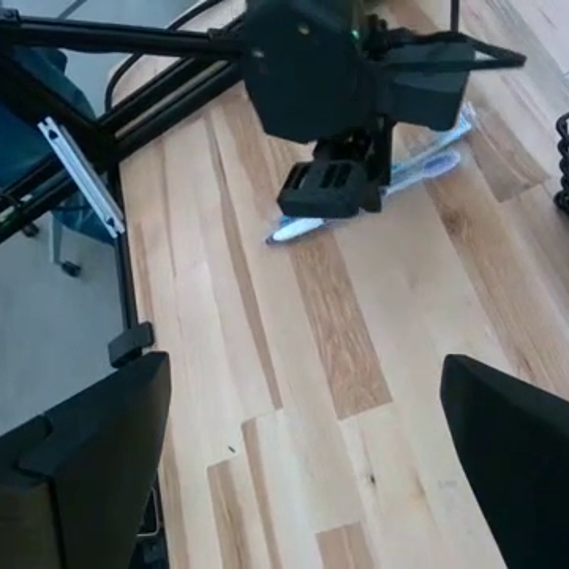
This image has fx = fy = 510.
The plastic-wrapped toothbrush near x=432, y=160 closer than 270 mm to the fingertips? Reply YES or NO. NO
